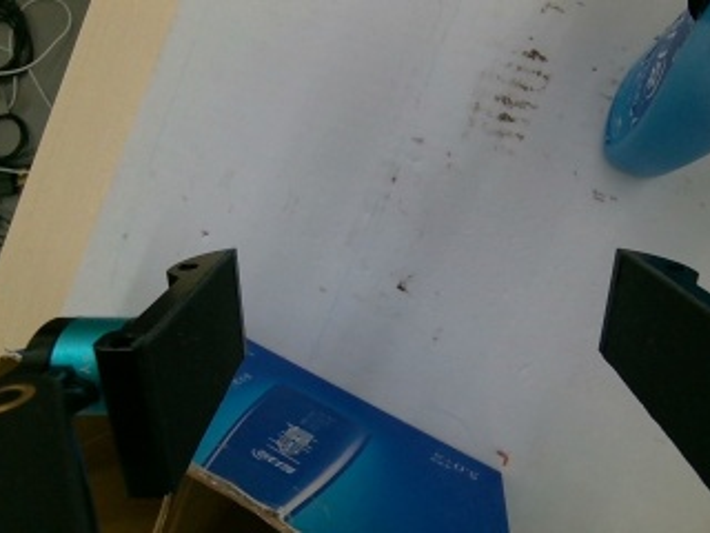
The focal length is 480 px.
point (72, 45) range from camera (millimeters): 1212
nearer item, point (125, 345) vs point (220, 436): point (125, 345)
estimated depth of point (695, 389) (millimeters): 76
